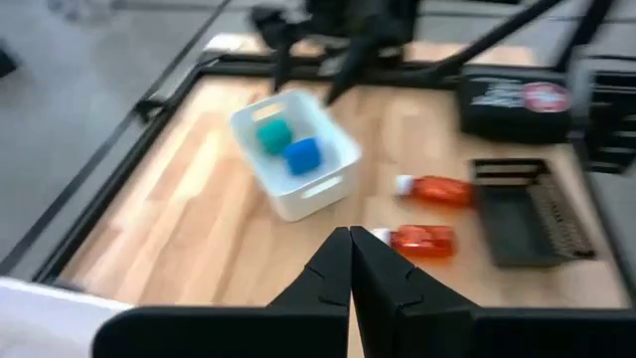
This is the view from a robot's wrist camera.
| the point at 379,99 range from camera | 66.6 centimeters |
| nearer item, the point at 465,176 vs the point at 550,252 | The point at 550,252 |
| 3D distance between the point at 372,44 and the point at 379,99 | 34.1 centimeters |
| depth at the point at 243,146 | 54.9 centimeters |
| the point at 372,44 z distance from camera | 33.3 centimeters |
| the point at 343,256 depth from viewpoint | 8.1 centimeters |
